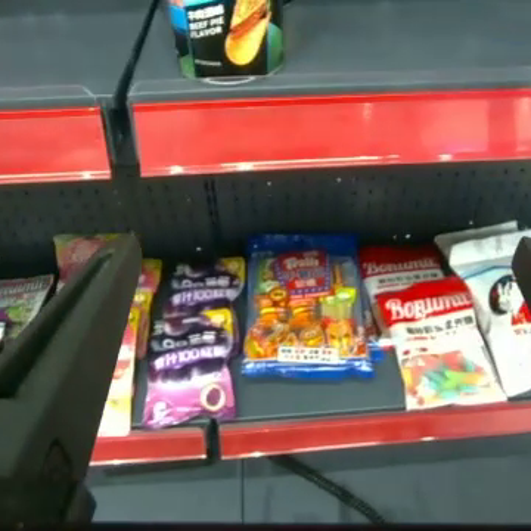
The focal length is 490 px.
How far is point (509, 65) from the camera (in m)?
0.284
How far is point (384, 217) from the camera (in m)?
0.746
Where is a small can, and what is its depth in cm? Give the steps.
Position in the image: (227, 30)
Opposite edges: (176, 42), (282, 42)
Apparent size = 282 - 176 = 106 px
True size ≈ 6.0 cm
Distance = focal length × true size / apparent size = 490 × 6.0 / 106 = 27.7 cm
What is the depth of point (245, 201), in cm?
70.2
